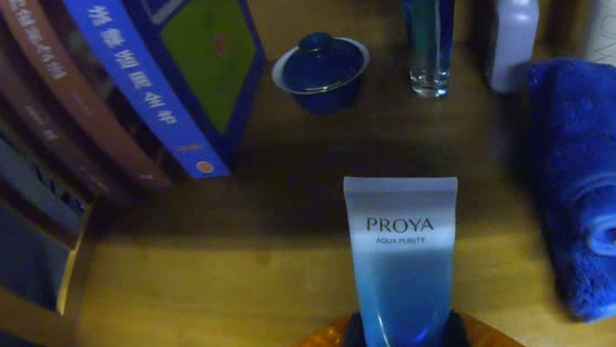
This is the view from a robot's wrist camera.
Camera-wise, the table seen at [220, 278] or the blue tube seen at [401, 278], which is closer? the blue tube
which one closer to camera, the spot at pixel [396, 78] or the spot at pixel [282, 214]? the spot at pixel [282, 214]
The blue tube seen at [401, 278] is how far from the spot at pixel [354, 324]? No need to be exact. 33 millimeters
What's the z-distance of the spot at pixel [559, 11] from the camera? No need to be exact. 258 millimeters
